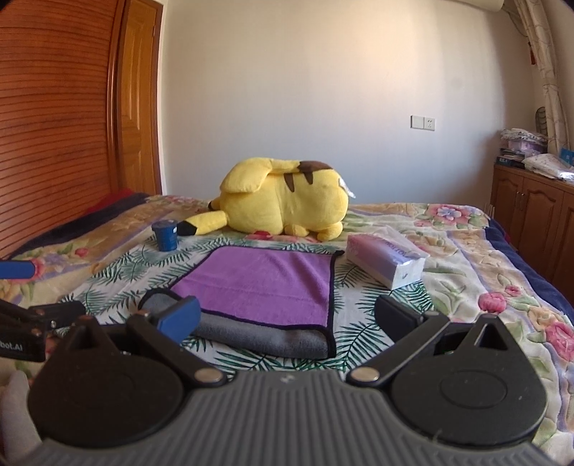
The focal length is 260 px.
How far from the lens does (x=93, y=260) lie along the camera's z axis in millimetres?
539

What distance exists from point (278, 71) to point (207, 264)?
148.6 cm

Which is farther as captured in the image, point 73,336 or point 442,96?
point 442,96

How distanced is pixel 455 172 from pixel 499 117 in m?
0.562

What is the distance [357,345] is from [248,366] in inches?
5.62

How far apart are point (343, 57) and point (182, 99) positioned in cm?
117.0

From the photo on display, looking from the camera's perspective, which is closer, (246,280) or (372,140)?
(246,280)

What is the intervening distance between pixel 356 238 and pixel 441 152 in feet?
4.475

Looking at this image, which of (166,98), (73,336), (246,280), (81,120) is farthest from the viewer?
(166,98)

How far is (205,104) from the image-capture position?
5.420ft

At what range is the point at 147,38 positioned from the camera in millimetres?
1369

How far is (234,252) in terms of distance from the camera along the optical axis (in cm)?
58.9

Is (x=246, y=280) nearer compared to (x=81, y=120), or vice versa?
(x=246, y=280)

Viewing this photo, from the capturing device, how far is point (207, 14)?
139.4cm

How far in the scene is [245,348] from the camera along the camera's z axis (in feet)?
1.032

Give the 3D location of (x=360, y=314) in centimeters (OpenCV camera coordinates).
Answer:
(11.0, 12.2, 38.4)

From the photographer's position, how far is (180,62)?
156.2cm

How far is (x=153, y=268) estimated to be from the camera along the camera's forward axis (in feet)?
1.660

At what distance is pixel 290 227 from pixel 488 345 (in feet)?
2.236

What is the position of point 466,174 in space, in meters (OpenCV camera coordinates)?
(1.190, -0.405, 1.448)

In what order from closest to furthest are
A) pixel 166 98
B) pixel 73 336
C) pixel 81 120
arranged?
1. pixel 73 336
2. pixel 81 120
3. pixel 166 98

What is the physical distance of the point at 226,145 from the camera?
1.736 metres

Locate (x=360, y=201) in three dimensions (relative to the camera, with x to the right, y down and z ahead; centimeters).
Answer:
(47.3, -21.7, 169.2)
